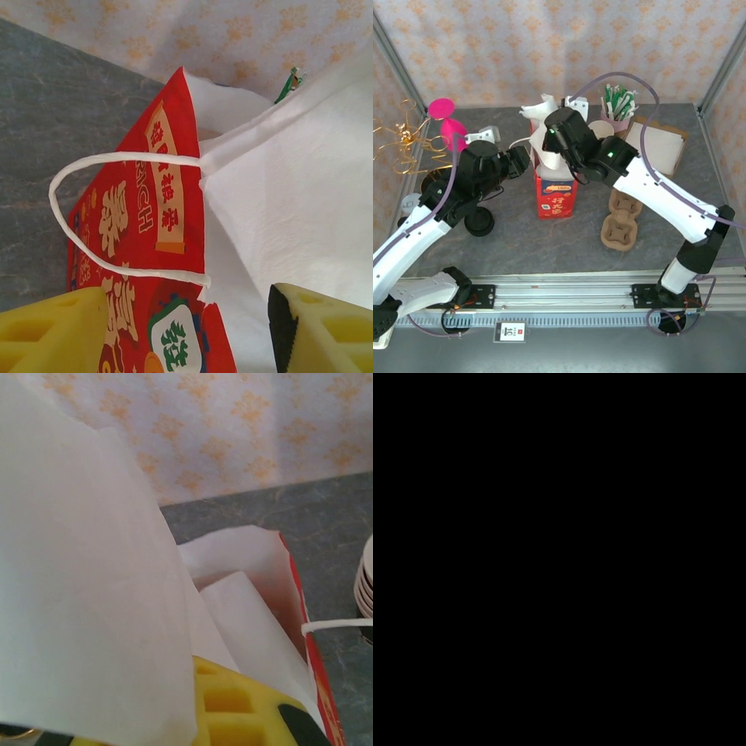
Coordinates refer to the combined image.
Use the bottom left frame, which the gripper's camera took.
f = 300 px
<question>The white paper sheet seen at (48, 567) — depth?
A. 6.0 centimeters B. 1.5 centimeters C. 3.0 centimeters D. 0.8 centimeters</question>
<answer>A</answer>
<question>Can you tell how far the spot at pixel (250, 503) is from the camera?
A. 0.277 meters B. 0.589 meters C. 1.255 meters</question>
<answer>B</answer>
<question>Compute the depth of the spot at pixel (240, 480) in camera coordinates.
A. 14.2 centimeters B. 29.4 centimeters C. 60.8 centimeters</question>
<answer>C</answer>
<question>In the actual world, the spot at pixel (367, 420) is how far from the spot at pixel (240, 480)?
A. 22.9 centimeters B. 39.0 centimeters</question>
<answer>A</answer>
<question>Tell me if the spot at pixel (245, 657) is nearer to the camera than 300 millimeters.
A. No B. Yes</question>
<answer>B</answer>
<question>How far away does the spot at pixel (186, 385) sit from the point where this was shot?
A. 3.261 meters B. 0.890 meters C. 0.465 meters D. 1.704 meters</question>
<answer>C</answer>
